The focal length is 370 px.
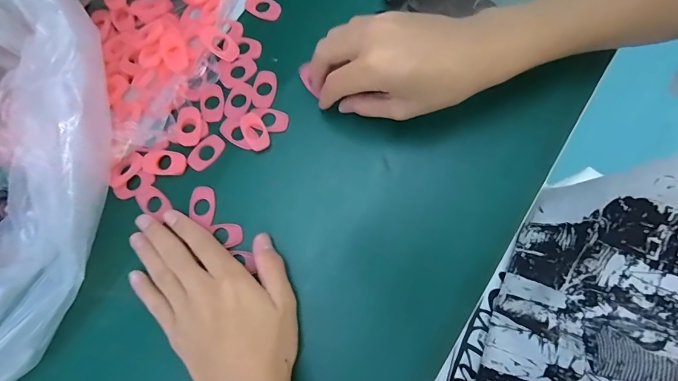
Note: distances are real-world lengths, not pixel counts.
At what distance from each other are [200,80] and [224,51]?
0.03 meters

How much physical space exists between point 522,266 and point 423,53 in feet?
0.82

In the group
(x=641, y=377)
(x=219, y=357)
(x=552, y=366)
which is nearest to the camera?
(x=219, y=357)

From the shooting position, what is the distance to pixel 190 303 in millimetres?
251

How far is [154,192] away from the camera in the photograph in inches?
11.33

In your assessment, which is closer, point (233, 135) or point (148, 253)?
point (148, 253)

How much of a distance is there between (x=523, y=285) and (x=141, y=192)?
0.36m

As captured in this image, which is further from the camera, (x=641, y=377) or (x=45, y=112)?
(x=641, y=377)

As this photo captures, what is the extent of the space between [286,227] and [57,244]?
15.4 centimetres

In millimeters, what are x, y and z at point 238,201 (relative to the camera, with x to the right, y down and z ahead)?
(-80, 8, 288)

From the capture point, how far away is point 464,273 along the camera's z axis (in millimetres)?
324

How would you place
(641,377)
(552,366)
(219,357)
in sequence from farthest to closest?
(552,366) > (641,377) > (219,357)

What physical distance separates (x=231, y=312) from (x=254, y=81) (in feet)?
0.60

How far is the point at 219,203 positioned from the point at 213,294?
0.07 meters

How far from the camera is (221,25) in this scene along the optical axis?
31.6cm

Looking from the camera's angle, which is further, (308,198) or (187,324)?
(308,198)

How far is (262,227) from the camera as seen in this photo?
0.28m

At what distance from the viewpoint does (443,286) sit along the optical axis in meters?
0.32

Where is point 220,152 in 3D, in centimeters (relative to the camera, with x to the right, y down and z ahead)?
(-9.6, -3.1, 29.5)

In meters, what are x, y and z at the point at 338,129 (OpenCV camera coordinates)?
(-0.001, -0.050, 0.300)

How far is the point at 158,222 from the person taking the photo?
0.28m

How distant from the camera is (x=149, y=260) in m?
0.27

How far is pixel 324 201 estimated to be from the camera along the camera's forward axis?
0.30 metres
